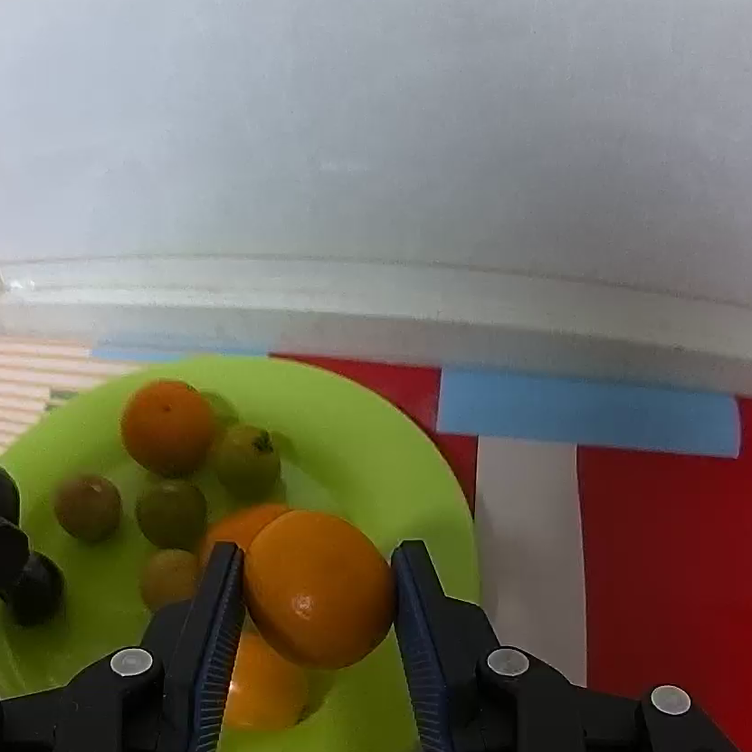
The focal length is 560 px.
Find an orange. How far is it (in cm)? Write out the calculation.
Pixel: (317, 583)
Endpoints: (262, 529), (372, 649)
Apparent size = sqrt((372 - 262)**2 + (649 - 529)**2) = 163 px
Real size ~ 3.3 cm
Depth = focal length * real size / apparent size = 560 * 3.3 / 163 = 11.3 cm
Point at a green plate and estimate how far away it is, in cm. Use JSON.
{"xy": [356, 461], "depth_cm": 22.5}
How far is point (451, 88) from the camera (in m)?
0.186
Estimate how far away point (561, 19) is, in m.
0.154
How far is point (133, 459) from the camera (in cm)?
23.0
